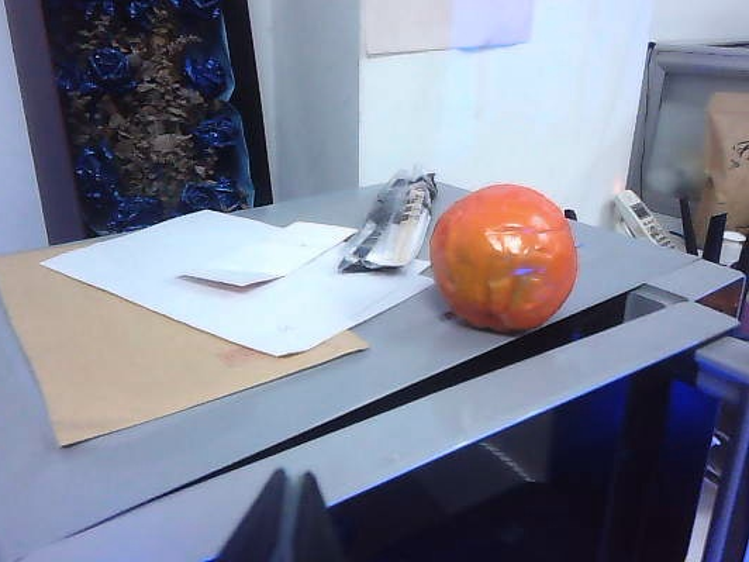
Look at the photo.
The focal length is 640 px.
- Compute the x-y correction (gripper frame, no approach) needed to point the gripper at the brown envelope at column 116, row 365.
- 104 millimetres left, 122 millimetres down.
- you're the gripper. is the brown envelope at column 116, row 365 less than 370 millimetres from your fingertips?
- Yes.
